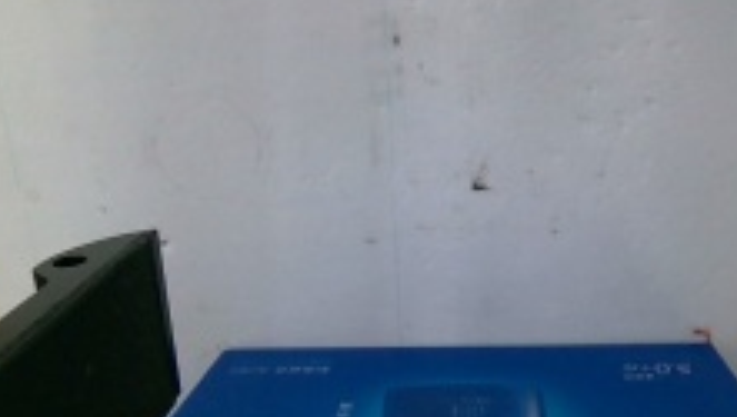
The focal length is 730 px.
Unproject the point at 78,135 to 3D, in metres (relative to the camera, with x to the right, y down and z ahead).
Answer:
(-0.133, -0.033, 0.355)

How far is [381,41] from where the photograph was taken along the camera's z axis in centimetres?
32.8

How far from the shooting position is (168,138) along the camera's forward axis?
0.351 meters

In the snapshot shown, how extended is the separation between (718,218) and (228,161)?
0.233 metres

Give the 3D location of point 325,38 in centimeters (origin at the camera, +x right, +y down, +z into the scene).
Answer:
(-1.8, -7.5, 33.0)

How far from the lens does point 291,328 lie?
366 mm

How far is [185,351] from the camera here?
376 millimetres

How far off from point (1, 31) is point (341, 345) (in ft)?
0.693

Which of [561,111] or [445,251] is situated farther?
[445,251]

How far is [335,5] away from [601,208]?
153 mm

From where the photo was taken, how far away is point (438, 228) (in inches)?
13.56

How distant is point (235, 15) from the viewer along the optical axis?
13.12 inches

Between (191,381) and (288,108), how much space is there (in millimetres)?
150

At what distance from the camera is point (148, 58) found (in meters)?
0.343

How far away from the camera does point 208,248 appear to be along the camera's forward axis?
14.22 inches

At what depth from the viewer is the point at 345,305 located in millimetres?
359

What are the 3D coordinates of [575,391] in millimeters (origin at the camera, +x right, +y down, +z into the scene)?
(89, 79, 300)

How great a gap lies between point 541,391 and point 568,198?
91 millimetres

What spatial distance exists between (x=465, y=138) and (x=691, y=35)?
0.110m
